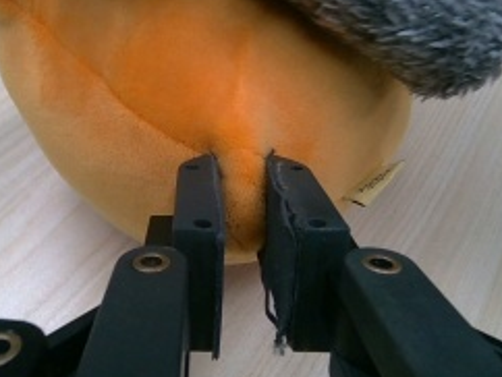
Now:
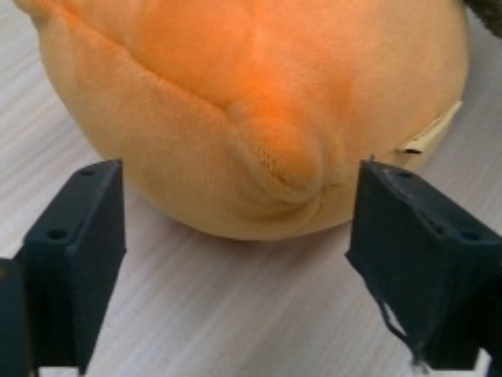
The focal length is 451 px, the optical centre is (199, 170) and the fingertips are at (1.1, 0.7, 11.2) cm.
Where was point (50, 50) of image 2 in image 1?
[9, 57]
